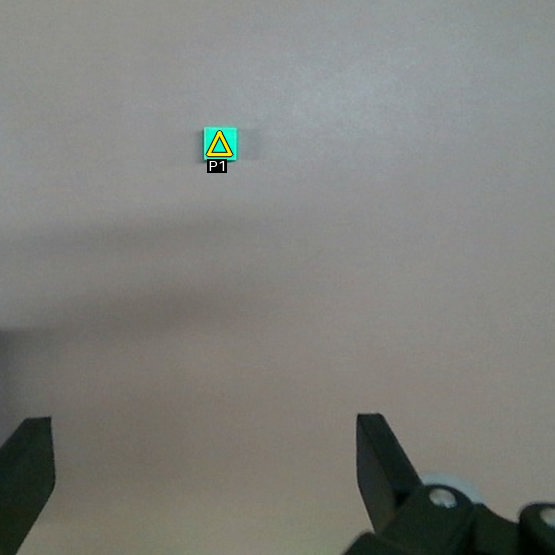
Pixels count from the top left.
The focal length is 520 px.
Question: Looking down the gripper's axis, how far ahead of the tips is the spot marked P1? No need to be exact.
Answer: 42 centimetres.

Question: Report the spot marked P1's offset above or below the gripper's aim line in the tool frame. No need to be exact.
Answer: 11 centimetres up.

